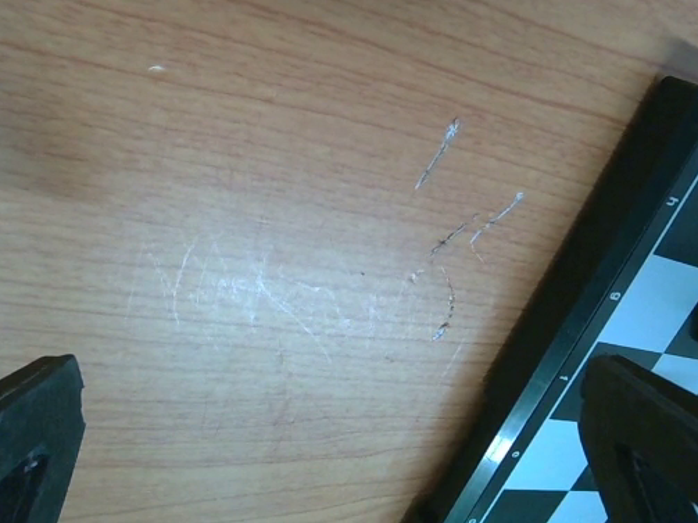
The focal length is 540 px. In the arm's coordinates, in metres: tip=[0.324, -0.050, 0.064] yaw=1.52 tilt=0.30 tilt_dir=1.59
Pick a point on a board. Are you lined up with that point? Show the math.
Board: pixel (664, 253)
Spot straight below the gripper: (272, 250)
Error right in the picture ≈ 0.113 m
Error up in the picture ≈ -0.010 m
Picture right, in the arm's axes = (cos(yaw), sin(yaw)) = (cos(1.52), sin(1.52)) = (0.051, 0.999)
Picture up, in the arm's axes = (-sin(yaw), cos(yaw)) = (-0.999, 0.051)
Move = error right * picture right + error up * picture up = 0.113 * (0.051, 0.999) + (-0.010) * (-0.999, 0.051) = (0.016, 0.112) m
Target = tip + move = (0.324, -0.050) + (0.016, 0.112) = (0.340, 0.062) m
Length of the move = sqrt(0.016^2 + 0.112^2) = 0.113 m
Lined up (within 0.02 m)? 0.113 >= 0.02, so no
